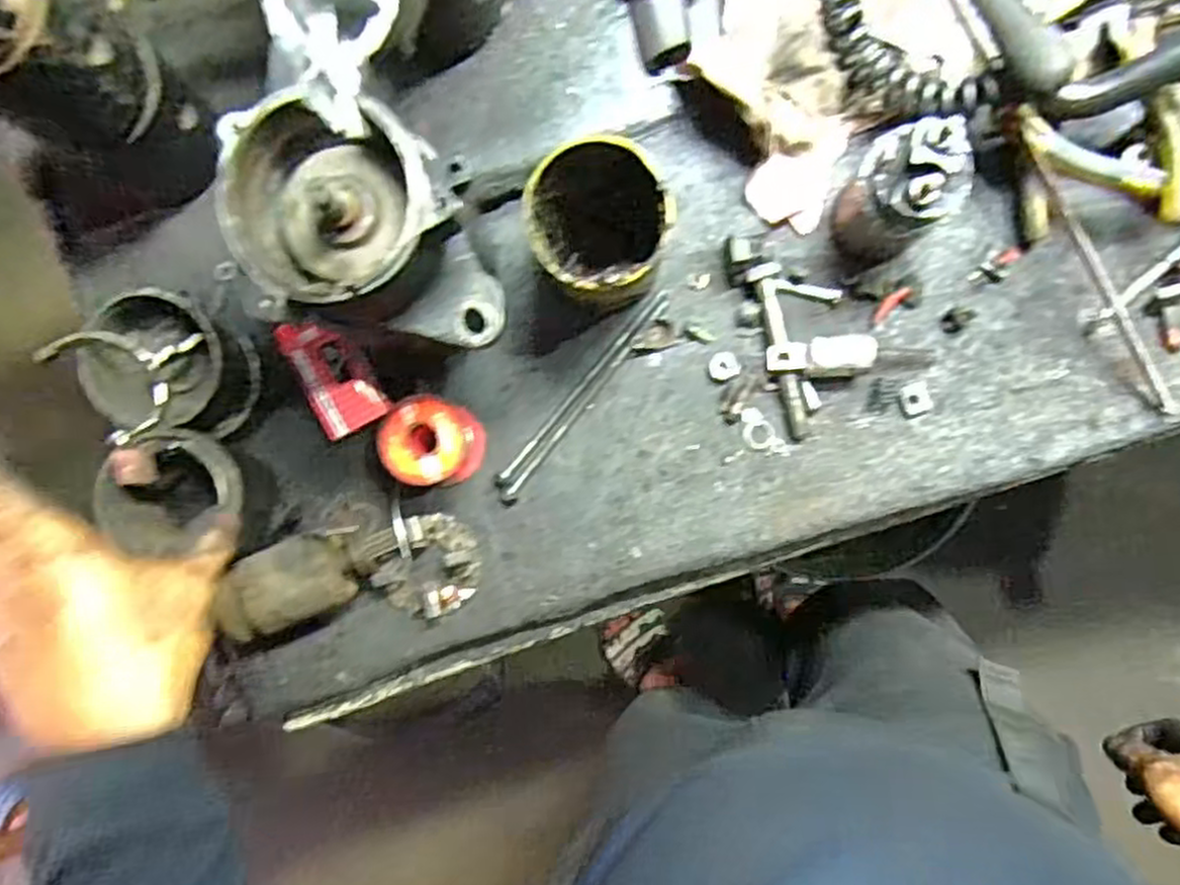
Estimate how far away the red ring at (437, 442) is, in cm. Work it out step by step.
Edges: (375, 442), (487, 442)
Actual size ≈ 7.1 cm
Apparent size = 487 - 375 = 112 px
Focal length ≈ 770 px
Distance from the camera = focal length · actual size / apparent size = 770 · 7.1 / 112 = 48.8 cm
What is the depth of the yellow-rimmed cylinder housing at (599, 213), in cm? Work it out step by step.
Edges: (600, 136), (600, 312)
Actual size ≈ 10.2 cm
Apparent size = 312 - 136 = 176 px
Distance from the camera = focal length · actual size / apparent size = 770 · 10.2 / 176 = 44.6 cm
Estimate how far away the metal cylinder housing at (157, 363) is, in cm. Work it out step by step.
Edges: (75, 363), (261, 363)
Actual size ≈ 11.5 cm
Apparent size = 261 - 75 = 186 px
Distance from the camera = focal length · actual size / apparent size = 770 · 11.5 / 186 = 47.6 cm
